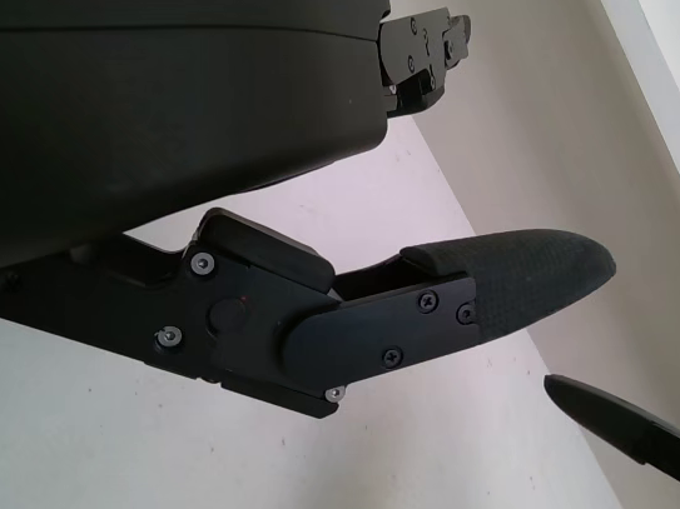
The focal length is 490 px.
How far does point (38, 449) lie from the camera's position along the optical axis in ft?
0.519

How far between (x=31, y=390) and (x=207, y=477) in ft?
0.255

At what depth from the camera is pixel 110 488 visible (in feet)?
0.561

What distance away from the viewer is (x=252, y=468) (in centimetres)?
22.3

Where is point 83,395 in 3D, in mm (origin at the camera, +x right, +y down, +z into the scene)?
(-92, 51, 177)

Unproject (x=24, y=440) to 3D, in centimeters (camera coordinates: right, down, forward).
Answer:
(-10.0, 5.9, 15.6)

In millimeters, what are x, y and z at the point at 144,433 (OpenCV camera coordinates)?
(-75, 69, 189)

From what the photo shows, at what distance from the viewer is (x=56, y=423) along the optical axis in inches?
6.54

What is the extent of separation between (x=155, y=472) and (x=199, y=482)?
0.021m

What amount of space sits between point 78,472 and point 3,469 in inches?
0.91

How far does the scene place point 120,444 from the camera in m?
0.181

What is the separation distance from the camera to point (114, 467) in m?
0.175

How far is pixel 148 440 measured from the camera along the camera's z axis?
189mm

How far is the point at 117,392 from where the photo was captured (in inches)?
7.42

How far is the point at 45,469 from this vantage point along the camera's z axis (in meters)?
0.158
